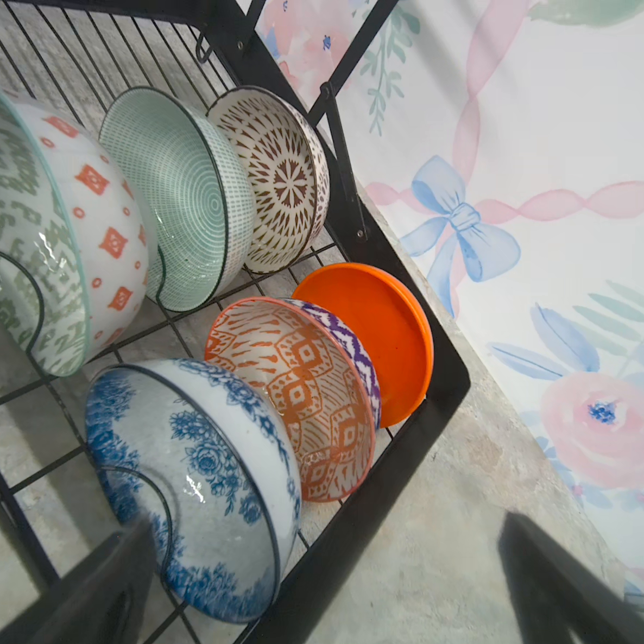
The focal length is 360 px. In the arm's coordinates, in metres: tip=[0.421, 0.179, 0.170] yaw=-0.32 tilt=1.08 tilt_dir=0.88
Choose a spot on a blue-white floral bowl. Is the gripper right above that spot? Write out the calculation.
Blue-white floral bowl: at (196, 486)
Spot straight below the gripper: (177, 536)
Gap right in the picture ≈ 0.005 m
Gap up in the picture ≈ 0.024 m
Picture right, in the arm's axes = (cos(yaw), sin(yaw)) = (cos(-0.32), sin(-0.32)) = (0.949, -0.315)
Picture up, in the arm's axes = (-sin(yaw), cos(yaw)) = (0.315, 0.949)
Move = gap right × picture right + gap up × picture up = 0.005 × (0.949, -0.315) + 0.024 × (0.315, 0.949) = (0.012, 0.021) m
Target = tip + move = (0.421, 0.179) + (0.012, 0.021) = (0.433, 0.200) m
Distance to move = √(0.012² + 0.021²) = 0.024 m
Lined up (within 0.02 m)? 0.024 ≥ 0.02, so no
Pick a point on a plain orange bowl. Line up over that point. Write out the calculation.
Plain orange bowl: at (377, 339)
Spot straight below the gripper: (177, 536)
Gap right in the picture ≈ 0.109 m
Gap up in the picture ≈ 0.120 m
Picture right, in the arm's axes = (cos(yaw), sin(yaw)) = (cos(-0.32), sin(-0.32)) = (0.949, -0.315)
Picture up, in the arm's axes = (-sin(yaw), cos(yaw)) = (0.315, 0.949)
Move = gap right × picture right + gap up × picture up = 0.109 × (0.949, -0.315) + 0.120 × (0.315, 0.949) = (0.141, 0.080) m
Target = tip + move = (0.421, 0.179) + (0.141, 0.080) = (0.562, 0.259) m
Distance to move = √(0.141² + 0.080²) = 0.162 m
Lined up before the move (within 0.02 m)? 0.162 ≥ 0.02, so no
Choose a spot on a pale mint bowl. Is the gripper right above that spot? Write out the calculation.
Pale mint bowl: at (179, 197)
Spot straight below the gripper: (177, 536)
Gap right in the picture ≈ -0.040 m
Gap up in the picture ≈ 0.192 m
Picture right, in the arm's axes = (cos(yaw), sin(yaw)) = (cos(-0.32), sin(-0.32)) = (0.949, -0.315)
Picture up, in the arm's axes = (-sin(yaw), cos(yaw)) = (0.315, 0.949)
Move = gap right × picture right + gap up × picture up = -0.040 × (0.949, -0.315) + 0.192 × (0.315, 0.949) = (0.023, 0.195) m
Target = tip + move = (0.421, 0.179) + (0.023, 0.195) = (0.444, 0.374) m
Distance to move = √(0.023² + 0.195²) = 0.196 m
Lined up (within 0.02 m)? 0.196 ≥ 0.02, so no
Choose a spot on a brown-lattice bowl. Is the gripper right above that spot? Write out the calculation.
Brown-lattice bowl: at (282, 180)
Spot straight below the gripper: (177, 536)
Gap right in the picture ≈ 0.016 m
Gap up in the picture ≈ 0.206 m
Picture right, in the arm's axes = (cos(yaw), sin(yaw)) = (cos(-0.32), sin(-0.32)) = (0.949, -0.315)
Picture up, in the arm's axes = (-sin(yaw), cos(yaw)) = (0.315, 0.949)
Move = gap right × picture right + gap up × picture up = 0.016 × (0.949, -0.315) + 0.206 × (0.315, 0.949) = (0.080, 0.190) m
Target = tip + move = (0.421, 0.179) + (0.080, 0.190) = (0.501, 0.369) m
Distance to move = √(0.080² + 0.190²) = 0.206 m
Lined up (within 0.02 m)? 0.206 ≥ 0.02, so no
